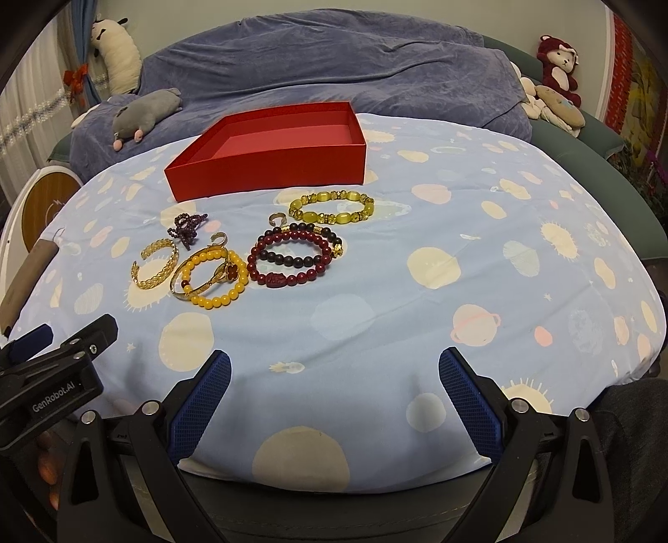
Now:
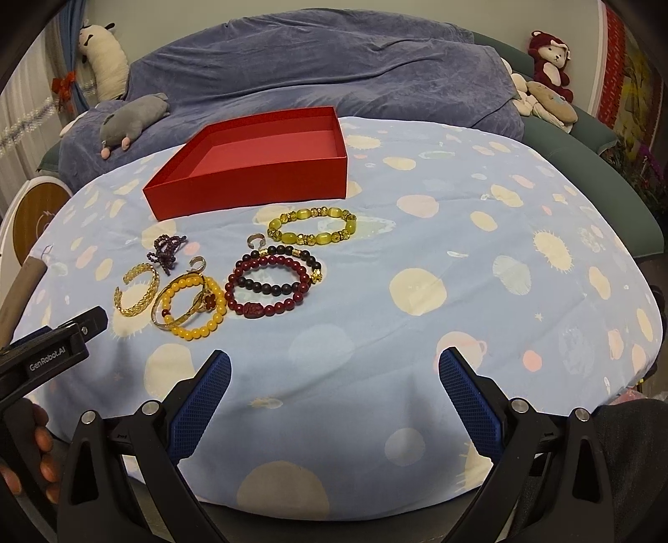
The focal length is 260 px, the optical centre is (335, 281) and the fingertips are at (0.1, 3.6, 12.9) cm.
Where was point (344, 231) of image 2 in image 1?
[363, 212]
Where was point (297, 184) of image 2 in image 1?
[317, 170]
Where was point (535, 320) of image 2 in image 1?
[544, 299]
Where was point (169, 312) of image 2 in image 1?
[189, 283]
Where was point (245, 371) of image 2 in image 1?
[266, 337]
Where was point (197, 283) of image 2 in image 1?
[218, 257]
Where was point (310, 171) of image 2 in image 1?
[331, 156]
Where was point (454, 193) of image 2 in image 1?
[465, 184]
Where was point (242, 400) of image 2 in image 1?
[262, 364]
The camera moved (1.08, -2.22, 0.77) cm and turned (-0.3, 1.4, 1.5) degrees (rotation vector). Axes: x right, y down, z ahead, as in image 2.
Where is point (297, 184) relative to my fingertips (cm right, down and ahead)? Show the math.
In image 1: (317, 170)
Lens distortion: too large to triangulate
Depth ~ 25.5 cm
Right of the camera ~ -3.9 cm
Down from the camera ~ -10.1 cm
From the fingertips = (right, down, depth) - fingertips = (-3.9, -10.1, 25.5) - (0.1, 3.6, 12.9) = (-4.0, -13.7, 12.6) cm
If I closed now, would that point be between the fingertips? no
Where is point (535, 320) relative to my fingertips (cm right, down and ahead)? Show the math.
In image 1: (544, 299)
Lens distortion: too large to triangulate
Depth ~ 17.0 cm
Right of the camera ~ 16.9 cm
Down from the camera ~ 3.3 cm
From the fingertips = (right, down, depth) - fingertips = (16.9, 3.3, 17.0) - (0.1, 3.6, 12.9) = (16.8, -0.3, 4.1) cm
If I closed now, would that point be between the fingertips? no
